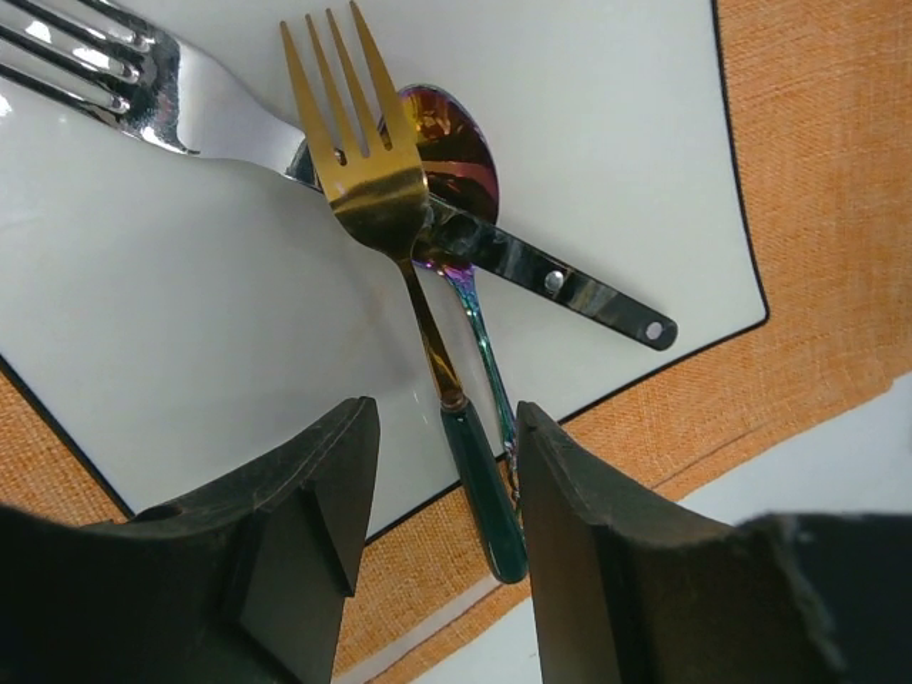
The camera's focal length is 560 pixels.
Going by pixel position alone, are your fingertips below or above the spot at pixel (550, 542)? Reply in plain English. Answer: The fingertips appear above the spot at pixel (550, 542) in the picture.
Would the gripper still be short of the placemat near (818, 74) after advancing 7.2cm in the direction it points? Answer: Yes.
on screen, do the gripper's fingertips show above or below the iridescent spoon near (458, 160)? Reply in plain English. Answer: In the image, the gripper's fingertips are below the iridescent spoon near (458, 160).
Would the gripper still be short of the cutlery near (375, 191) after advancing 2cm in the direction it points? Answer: Yes.
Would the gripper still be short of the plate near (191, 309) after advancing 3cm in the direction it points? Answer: No.
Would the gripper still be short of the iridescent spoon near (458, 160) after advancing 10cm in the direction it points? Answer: No.
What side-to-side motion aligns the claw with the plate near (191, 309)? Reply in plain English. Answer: I need to move sideways to line up with the plate near (191, 309), and the move is 6.5cm to the left.
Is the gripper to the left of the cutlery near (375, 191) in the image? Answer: No.
